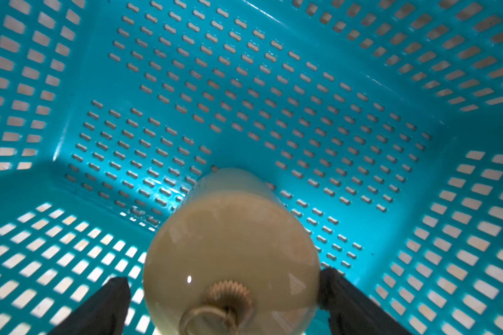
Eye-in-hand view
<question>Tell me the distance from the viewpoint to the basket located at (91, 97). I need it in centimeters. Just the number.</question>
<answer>16.7</answer>
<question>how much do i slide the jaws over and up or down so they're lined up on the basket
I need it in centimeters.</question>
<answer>left 10.6, up 6.5</answer>
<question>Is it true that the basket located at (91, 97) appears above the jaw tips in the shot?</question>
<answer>yes</answer>
